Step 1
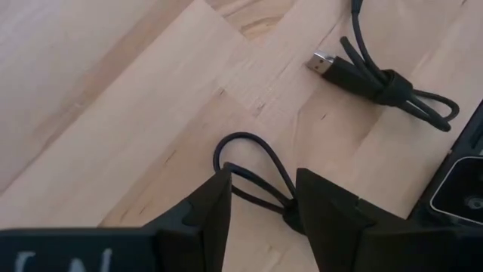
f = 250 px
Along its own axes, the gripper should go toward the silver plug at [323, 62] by 1.5 inches right and 1.9 inches up.
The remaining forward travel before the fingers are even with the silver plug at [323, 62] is 2.3 inches.
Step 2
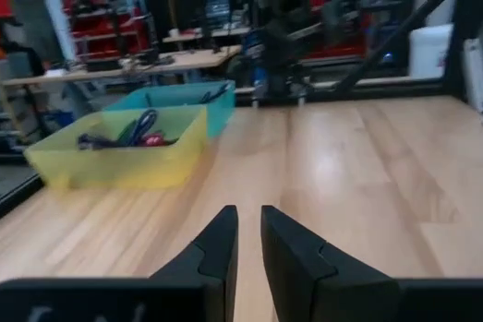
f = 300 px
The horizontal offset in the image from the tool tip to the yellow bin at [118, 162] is 6.3 inches left.
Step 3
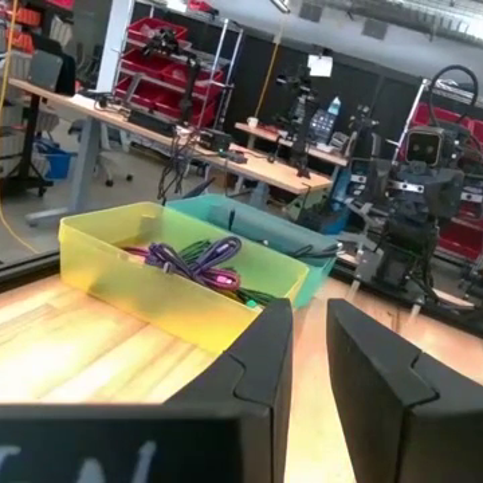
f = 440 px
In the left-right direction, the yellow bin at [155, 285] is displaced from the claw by 5.1 inches left.
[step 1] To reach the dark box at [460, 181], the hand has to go right.
